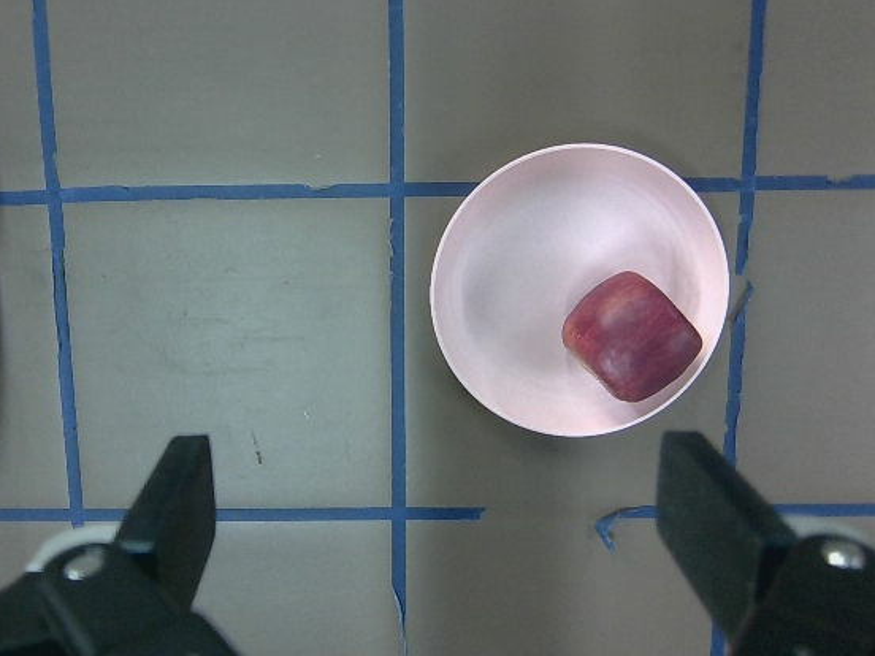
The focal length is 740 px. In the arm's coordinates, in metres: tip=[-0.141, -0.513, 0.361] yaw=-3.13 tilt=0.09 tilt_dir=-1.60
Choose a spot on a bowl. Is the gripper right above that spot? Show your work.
Bowl: at (569, 216)
Going straight down, the gripper lands at: (407, 265)
Error right in the picture ~ 0.110 m
Error up in the picture ~ 0.034 m
Picture right, in the arm's axes = (cos(yaw), sin(yaw)) = (cos(-3.13), sin(-3.13)) = (-1.000, -0.012)
Picture up, in the arm's axes = (-sin(yaw), cos(yaw)) = (0.012, -1.000)
Move = error right * picture right + error up * picture up = 0.110 * (-1.000, -0.012) + 0.034 * (0.012, -1.000) = (-0.110, -0.035) m
New position = tip + move = (-0.141, -0.513) + (-0.110, -0.035) = (-0.251, -0.548) m
Length of the move = sqrt((-0.110)**2 + (-0.035)**2) = 0.115 m
Lined up (within 0.02 m)? 0.115 >= 0.02, so no
